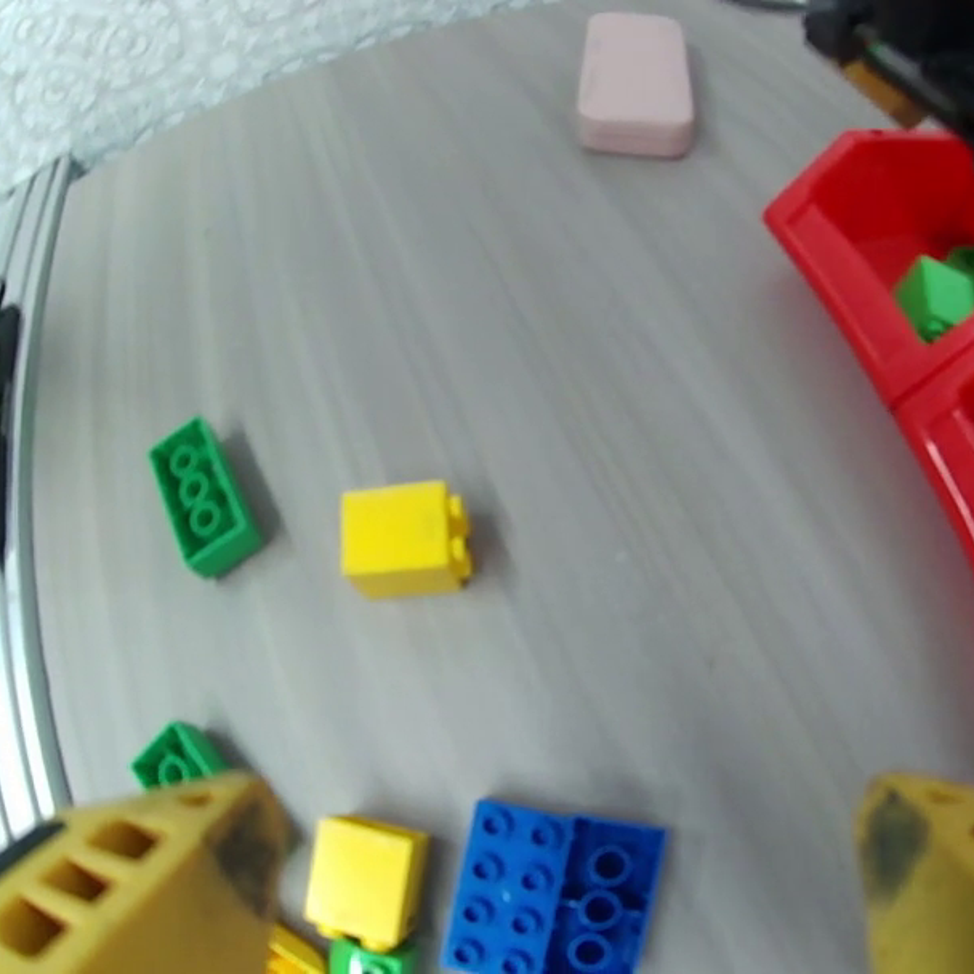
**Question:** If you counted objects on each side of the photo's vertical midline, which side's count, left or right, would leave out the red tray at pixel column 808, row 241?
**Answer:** Left.

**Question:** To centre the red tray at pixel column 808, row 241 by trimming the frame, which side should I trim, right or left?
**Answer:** Left.

